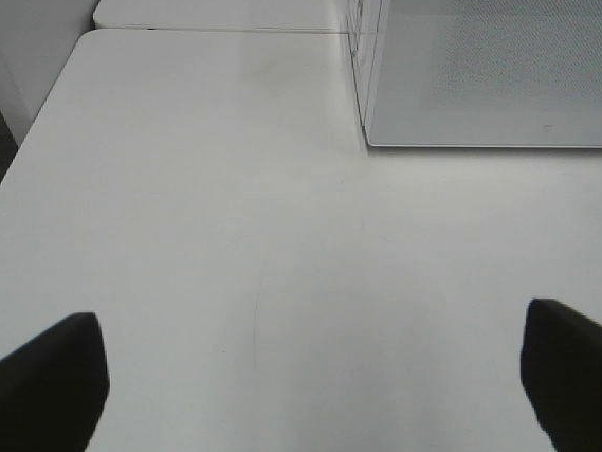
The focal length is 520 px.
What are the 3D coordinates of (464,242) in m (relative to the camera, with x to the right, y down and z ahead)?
(0.146, 0.015, 0.466)

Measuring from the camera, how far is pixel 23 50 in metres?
0.54

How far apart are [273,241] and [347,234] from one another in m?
0.07

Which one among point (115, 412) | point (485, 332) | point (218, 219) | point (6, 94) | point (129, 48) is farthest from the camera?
point (129, 48)

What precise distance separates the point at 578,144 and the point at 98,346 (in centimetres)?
53.8

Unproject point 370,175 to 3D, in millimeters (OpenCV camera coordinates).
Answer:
(70, -51, 520)

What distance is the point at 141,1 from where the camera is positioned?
0.74 metres

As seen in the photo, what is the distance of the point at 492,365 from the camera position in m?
0.39

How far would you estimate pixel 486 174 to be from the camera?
52.2 cm

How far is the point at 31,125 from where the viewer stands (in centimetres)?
57.5

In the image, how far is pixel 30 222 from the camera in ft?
1.56

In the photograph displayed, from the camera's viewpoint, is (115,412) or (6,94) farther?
(6,94)

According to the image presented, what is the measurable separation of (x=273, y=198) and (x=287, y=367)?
6.75 inches

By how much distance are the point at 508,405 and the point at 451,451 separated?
0.182 feet

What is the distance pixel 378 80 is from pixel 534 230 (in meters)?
0.20

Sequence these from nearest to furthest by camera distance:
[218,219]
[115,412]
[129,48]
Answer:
[115,412]
[218,219]
[129,48]

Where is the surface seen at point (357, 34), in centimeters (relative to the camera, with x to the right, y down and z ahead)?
(6.3, -21.6, 58.1)

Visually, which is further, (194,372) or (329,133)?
(329,133)

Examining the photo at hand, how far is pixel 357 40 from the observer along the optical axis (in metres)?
0.58

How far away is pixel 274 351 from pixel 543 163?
34.0 centimetres

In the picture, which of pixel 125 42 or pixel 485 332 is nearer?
pixel 485 332

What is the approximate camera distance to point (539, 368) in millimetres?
114

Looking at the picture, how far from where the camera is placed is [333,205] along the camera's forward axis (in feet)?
1.62
